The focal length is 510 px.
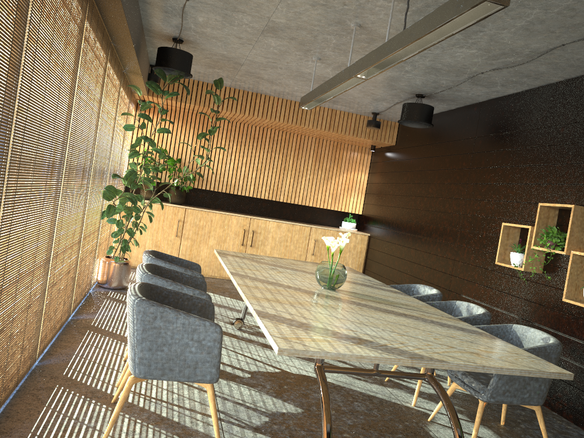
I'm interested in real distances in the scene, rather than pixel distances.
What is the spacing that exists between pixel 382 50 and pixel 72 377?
11.8 ft

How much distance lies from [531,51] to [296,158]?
5.98 meters

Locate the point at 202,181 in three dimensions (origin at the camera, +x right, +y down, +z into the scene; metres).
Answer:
(-1.79, -0.74, 10.06)

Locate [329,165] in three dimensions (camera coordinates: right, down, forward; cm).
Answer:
(79, -113, 1064)

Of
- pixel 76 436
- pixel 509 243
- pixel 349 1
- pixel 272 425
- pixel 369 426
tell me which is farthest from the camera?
pixel 509 243

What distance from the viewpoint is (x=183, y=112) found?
987 centimetres

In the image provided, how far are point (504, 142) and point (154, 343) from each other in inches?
205

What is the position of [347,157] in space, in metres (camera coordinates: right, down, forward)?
(1.18, -1.31, 10.72)

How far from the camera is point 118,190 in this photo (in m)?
7.97

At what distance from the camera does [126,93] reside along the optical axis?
7705 millimetres

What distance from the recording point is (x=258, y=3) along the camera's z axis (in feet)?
15.9

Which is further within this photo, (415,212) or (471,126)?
(415,212)

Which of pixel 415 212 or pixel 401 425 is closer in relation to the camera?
pixel 401 425

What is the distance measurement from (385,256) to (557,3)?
6061 millimetres

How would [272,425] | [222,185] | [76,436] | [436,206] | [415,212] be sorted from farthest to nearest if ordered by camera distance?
[222,185]
[415,212]
[436,206]
[272,425]
[76,436]

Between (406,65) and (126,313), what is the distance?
4.53m

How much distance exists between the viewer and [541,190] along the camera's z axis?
5.72m

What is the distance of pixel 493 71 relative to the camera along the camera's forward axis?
5.73 meters

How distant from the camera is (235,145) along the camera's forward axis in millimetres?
10157

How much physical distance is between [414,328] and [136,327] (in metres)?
1.87

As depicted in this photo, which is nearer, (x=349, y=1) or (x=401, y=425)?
(x=401, y=425)

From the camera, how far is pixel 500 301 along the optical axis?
6.12 m

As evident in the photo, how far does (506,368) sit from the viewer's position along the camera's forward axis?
2.88 m
